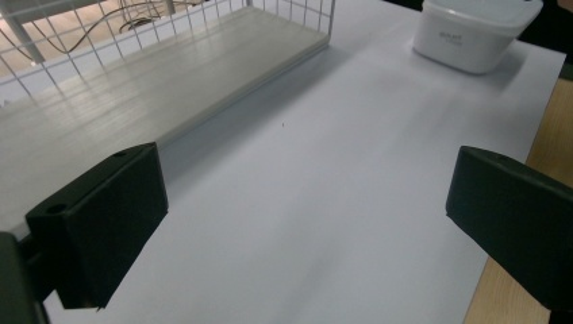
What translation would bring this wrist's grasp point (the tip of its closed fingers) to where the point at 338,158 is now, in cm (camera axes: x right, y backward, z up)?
(3.7, -15.4, 0.5)

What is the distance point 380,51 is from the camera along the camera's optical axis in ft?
1.29

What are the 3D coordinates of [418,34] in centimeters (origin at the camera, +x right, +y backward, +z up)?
(16.9, -37.5, 16.5)

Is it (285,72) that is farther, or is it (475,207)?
(285,72)

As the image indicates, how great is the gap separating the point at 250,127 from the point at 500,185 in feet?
0.80

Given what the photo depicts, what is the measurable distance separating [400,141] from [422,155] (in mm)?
24

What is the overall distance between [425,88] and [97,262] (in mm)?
362

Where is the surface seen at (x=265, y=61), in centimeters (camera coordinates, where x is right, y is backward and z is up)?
(-2.5, -34.3, 11.8)

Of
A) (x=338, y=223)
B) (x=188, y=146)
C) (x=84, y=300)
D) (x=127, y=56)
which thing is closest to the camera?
(x=84, y=300)

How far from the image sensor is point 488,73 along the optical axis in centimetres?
36.9

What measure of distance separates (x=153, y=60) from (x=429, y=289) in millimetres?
357

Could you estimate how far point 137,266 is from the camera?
19.6 centimetres

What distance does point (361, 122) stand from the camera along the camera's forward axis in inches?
11.82

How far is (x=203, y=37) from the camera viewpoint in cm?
38.2

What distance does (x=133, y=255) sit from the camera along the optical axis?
75 mm

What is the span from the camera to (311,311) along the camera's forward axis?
0.18 meters

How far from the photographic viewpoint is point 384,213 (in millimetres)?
228

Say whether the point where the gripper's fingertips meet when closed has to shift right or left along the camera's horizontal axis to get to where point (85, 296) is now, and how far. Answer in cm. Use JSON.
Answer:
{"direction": "left", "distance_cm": 5.3}

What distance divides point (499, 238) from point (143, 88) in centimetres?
32.5

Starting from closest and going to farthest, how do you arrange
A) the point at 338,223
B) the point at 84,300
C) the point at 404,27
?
the point at 84,300
the point at 338,223
the point at 404,27

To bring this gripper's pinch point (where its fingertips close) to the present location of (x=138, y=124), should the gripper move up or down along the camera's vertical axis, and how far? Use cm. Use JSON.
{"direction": "up", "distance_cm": 3.6}

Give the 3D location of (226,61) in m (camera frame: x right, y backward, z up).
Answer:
(-0.070, -0.342, 0.118)

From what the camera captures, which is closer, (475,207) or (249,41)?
(475,207)

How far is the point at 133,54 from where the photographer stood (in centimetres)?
35.0

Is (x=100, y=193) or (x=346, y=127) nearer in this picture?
(x=100, y=193)

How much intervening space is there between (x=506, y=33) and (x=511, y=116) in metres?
0.09

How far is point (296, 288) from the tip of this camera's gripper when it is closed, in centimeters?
11.2
